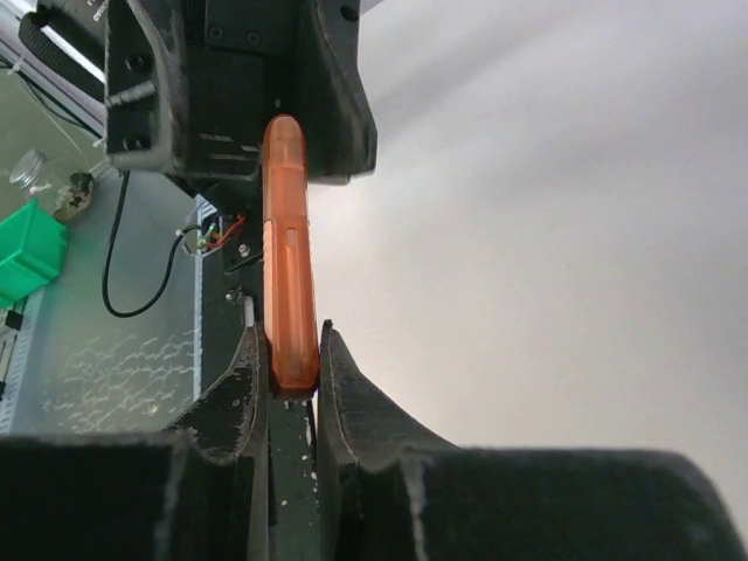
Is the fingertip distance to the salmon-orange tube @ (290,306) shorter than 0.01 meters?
No.
